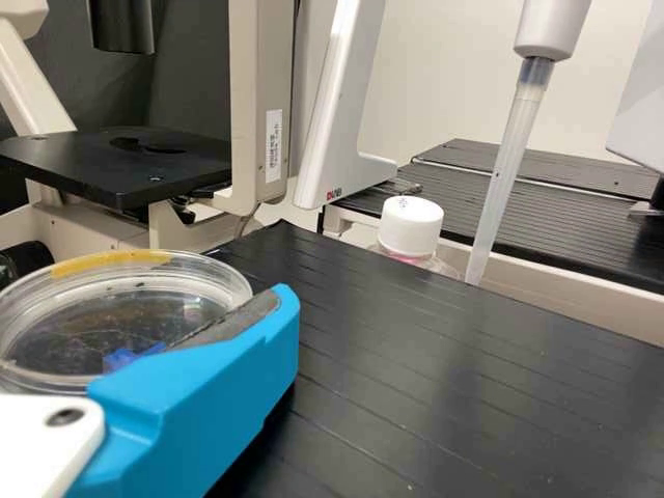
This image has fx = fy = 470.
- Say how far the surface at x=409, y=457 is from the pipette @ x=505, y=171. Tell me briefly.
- Approximately 18.9 centimeters.
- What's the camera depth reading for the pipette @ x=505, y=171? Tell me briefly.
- About 27.2 centimeters from the camera.
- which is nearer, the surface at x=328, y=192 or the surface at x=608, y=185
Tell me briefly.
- Closer: the surface at x=328, y=192
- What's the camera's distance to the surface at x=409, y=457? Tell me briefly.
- Maybe 13.6 centimeters.
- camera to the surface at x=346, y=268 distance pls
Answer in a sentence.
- It's roughly 25.5 centimeters from the lens.
